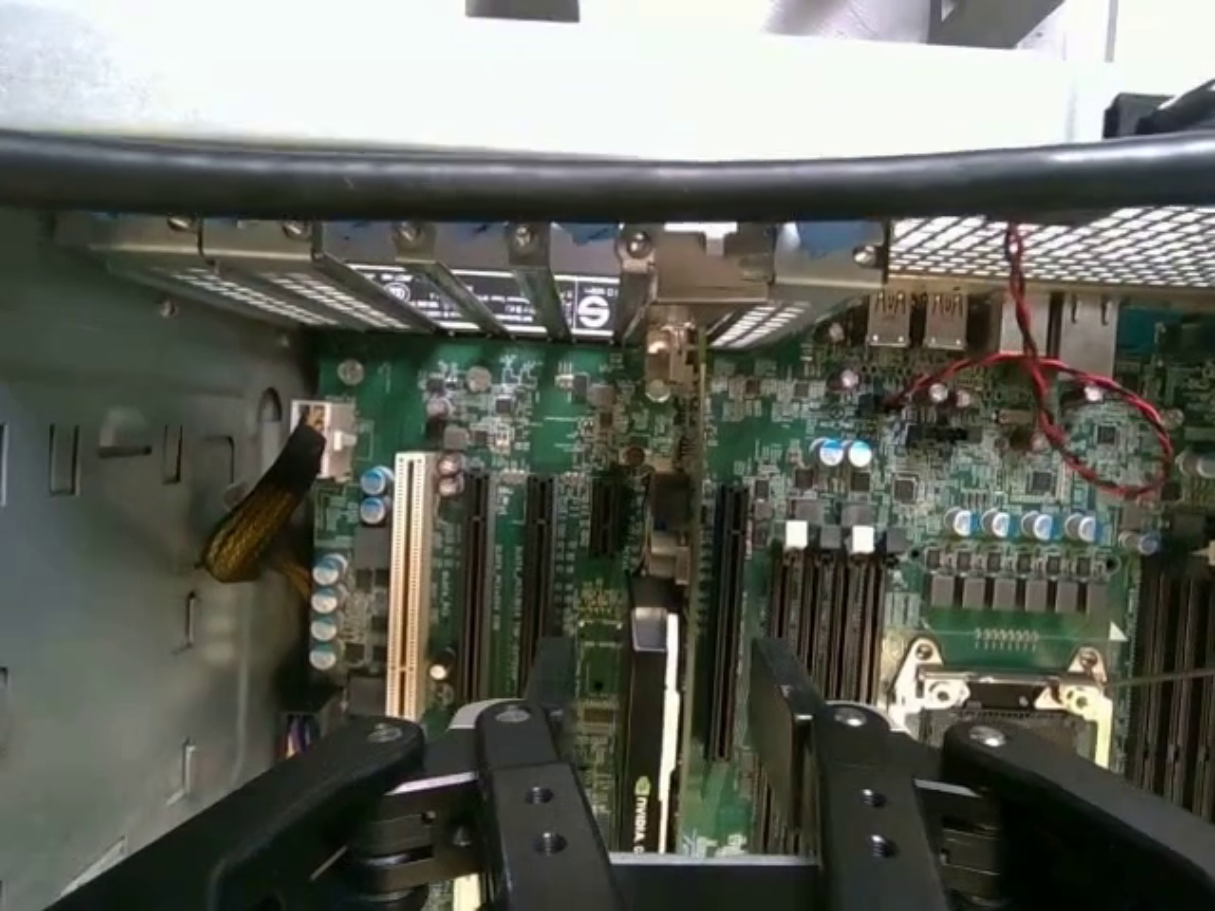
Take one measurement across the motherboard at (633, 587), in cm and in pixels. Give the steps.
Physical size ≈ 27.8 cm
Opposite edges: (311, 602), (1161, 563)
Size in the image = √((1161 - 311)² + (602 - 563)²) = 851 px
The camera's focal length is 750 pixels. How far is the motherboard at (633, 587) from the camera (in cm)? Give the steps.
Depth = focal length × physical size / size in the image = 750 × 27.8 / 851 = 24.5 cm
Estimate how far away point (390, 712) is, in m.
0.234
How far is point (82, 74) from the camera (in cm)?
8.9
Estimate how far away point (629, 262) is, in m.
0.133
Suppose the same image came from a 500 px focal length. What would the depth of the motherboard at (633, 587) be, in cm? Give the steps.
Depth = focal length × physical size / size in the image = 500 × 27.8 / 851 = 16.3 cm
